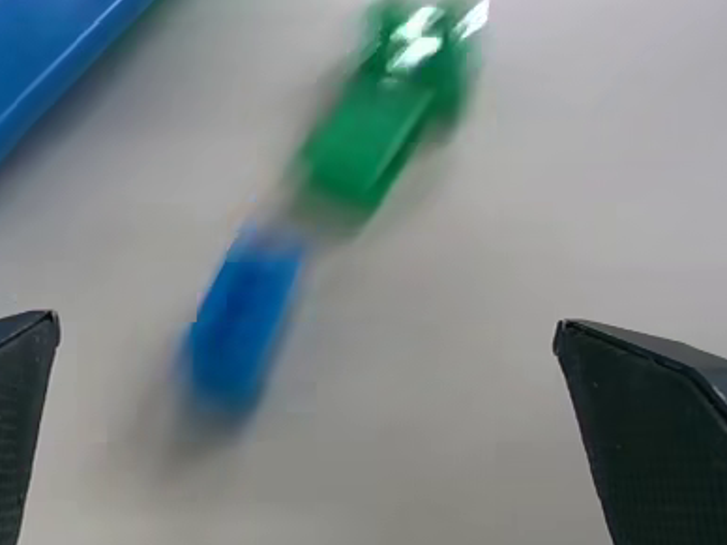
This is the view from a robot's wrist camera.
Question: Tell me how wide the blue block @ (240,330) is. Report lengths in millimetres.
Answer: 18

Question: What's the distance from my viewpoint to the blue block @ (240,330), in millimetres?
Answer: 154

